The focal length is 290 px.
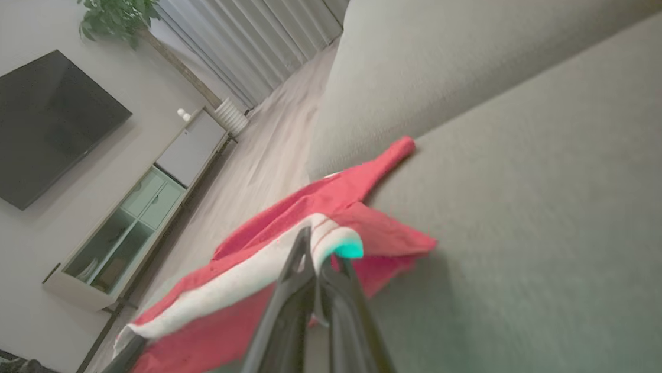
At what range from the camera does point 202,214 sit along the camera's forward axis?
2186 millimetres

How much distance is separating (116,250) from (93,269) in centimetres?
19.3

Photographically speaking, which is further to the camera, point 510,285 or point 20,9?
point 20,9

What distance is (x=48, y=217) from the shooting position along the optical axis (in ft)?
5.81

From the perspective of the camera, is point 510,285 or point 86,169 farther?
point 86,169

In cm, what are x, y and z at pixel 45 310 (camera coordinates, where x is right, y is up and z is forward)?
(-175.1, -75.1, 156.8)

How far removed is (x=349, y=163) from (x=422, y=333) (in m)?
0.38

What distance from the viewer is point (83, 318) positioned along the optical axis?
1.70 meters

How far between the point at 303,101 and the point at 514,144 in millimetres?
2362

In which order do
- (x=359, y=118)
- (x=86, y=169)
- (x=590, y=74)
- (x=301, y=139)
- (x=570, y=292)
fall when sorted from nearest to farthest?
(x=570, y=292)
(x=590, y=74)
(x=359, y=118)
(x=301, y=139)
(x=86, y=169)

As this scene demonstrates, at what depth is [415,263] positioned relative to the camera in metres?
0.21

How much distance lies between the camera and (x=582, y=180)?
0.18 metres

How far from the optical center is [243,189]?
1.95 m

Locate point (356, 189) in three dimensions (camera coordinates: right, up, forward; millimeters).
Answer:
(26, -4, 306)

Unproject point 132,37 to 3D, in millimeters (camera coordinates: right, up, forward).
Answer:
(-1946, 1459, 2811)

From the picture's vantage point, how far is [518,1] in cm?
44.2

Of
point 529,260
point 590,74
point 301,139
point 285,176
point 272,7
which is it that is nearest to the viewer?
point 529,260

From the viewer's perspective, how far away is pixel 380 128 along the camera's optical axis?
493 mm

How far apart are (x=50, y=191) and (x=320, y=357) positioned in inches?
99.55

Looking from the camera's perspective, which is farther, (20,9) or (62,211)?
(20,9)

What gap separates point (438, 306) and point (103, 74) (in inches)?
129.83

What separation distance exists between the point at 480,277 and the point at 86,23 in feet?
11.82

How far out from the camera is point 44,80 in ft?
6.70
